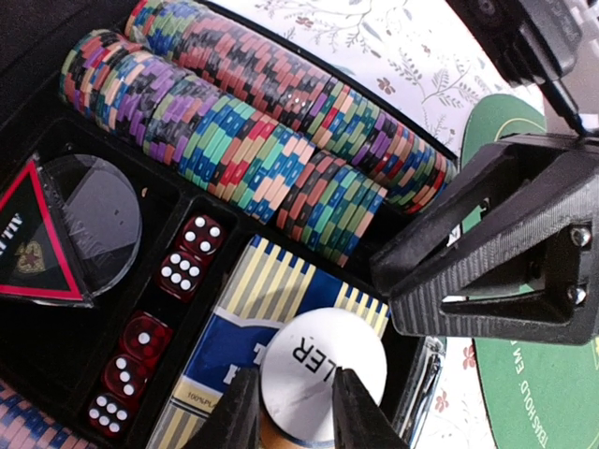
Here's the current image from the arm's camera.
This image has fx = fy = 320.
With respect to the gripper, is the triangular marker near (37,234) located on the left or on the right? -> left
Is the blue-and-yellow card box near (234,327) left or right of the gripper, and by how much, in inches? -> 0.8 to the left
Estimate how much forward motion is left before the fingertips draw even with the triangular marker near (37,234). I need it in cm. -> 1.5
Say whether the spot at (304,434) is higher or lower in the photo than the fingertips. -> lower
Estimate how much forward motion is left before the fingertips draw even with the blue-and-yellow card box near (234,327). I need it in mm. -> 14
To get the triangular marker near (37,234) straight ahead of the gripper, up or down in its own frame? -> up
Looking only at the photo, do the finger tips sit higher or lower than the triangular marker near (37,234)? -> lower
